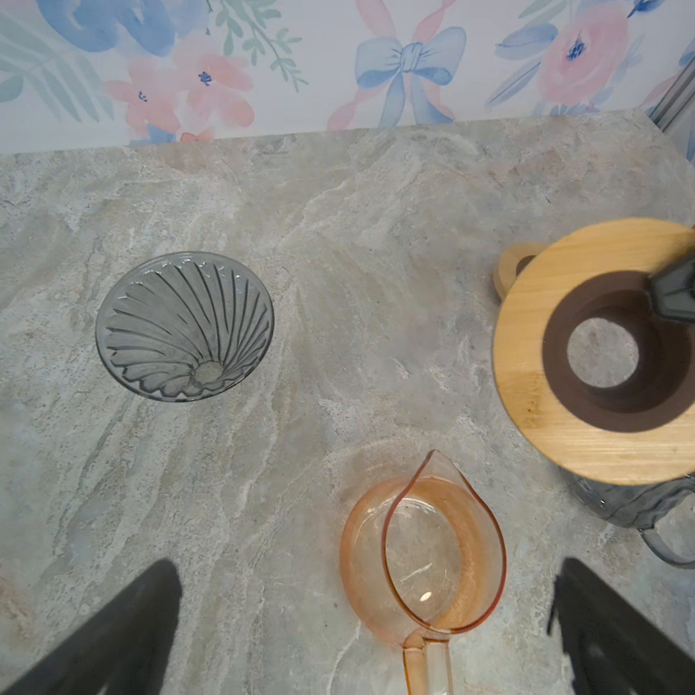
After a 5 in push forward along its pointing axis, is the end effector still shy of the round wooden collar @ (672, 418)? Reply YES or NO.
Answer: NO
How far in front of the end effector tip, along its axis, is the patterned bowl @ (201, 355), in inches?
Answer: 9.0 in
Is the round wooden collar @ (672, 418) right of the gripper or left of it?
Answer: right
Is the tool tip left of the patterned bowl @ (201, 355)? Reply YES or NO.
Answer: NO
